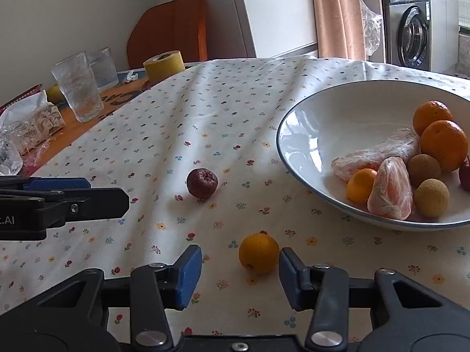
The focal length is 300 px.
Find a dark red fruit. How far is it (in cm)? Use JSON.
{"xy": [200, 181], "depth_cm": 24.7}
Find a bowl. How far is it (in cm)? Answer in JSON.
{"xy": [343, 119], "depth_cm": 28.1}
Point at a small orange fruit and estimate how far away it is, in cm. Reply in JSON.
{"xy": [443, 139], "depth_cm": 19.4}
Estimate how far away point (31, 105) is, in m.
0.51
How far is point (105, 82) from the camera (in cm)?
66.7
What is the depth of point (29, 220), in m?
0.12
